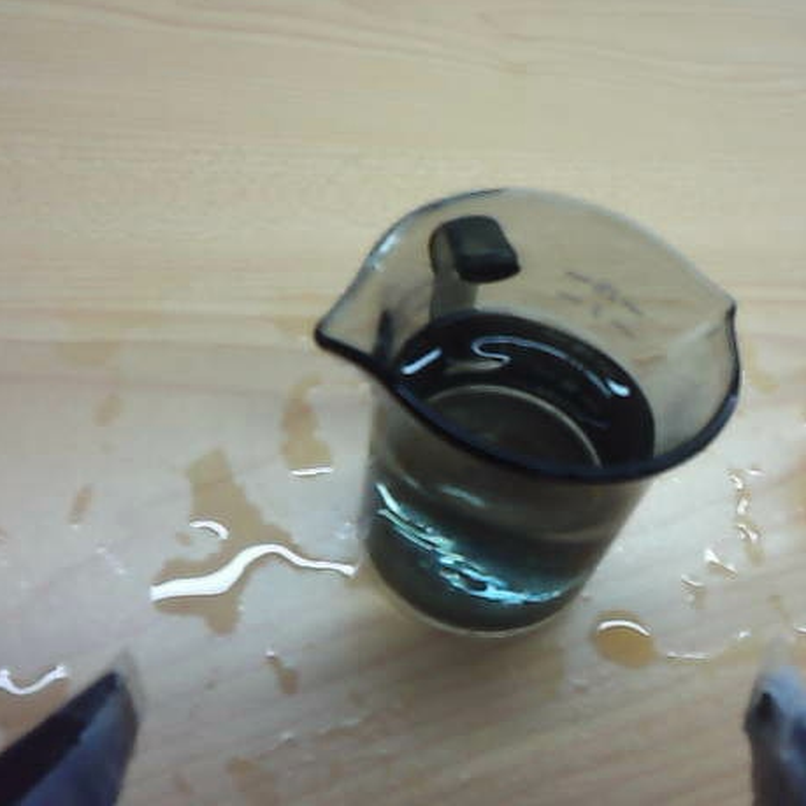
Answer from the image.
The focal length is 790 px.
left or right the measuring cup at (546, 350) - Right
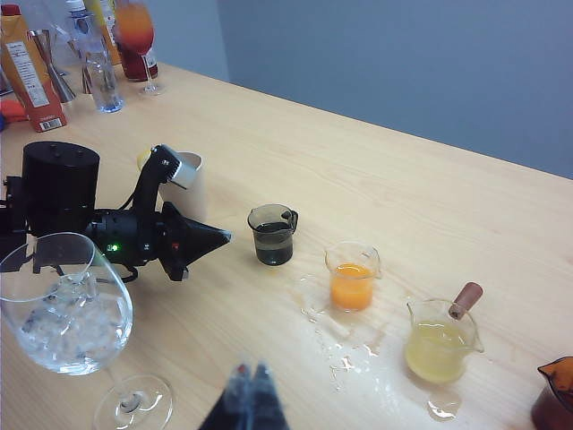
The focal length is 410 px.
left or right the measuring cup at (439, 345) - Right
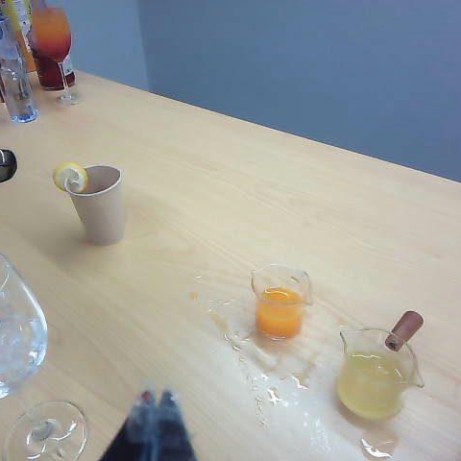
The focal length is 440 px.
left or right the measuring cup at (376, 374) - Right
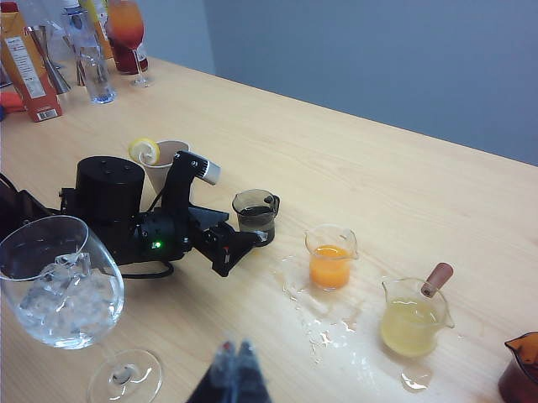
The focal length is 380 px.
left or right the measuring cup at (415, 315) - Right
